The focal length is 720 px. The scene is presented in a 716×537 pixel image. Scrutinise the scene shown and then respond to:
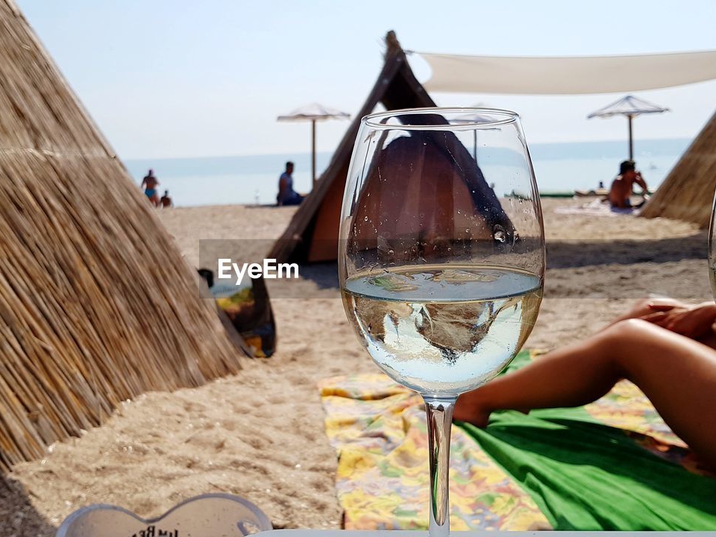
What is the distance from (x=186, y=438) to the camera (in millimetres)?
2754

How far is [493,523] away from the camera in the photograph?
2158 mm

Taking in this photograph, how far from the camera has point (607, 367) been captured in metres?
2.45

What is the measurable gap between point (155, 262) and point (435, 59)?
5658mm

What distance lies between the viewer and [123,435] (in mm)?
2671

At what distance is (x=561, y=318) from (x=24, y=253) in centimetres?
336

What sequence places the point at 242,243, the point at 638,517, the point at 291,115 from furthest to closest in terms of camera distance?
1. the point at 291,115
2. the point at 242,243
3. the point at 638,517

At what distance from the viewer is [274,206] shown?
44.4 feet

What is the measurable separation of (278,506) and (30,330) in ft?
3.61

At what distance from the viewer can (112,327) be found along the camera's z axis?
2.96 m

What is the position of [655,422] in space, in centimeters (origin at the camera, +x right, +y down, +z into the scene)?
(116, 60, 285)

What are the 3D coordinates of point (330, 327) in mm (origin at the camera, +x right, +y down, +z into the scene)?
(-181, 386, 4782)

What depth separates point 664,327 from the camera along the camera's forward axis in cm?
267

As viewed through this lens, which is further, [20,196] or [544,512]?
[20,196]

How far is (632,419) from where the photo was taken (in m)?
2.90

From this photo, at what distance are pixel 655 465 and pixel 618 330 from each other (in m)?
0.47

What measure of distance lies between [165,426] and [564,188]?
29.6 metres

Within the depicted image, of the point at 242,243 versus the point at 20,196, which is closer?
the point at 20,196

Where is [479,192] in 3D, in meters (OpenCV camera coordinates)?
(0.10, -0.06, 0.59)

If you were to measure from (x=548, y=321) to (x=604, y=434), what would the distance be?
81.8 inches

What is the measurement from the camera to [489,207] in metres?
0.59

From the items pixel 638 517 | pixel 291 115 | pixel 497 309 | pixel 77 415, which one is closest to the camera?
pixel 497 309
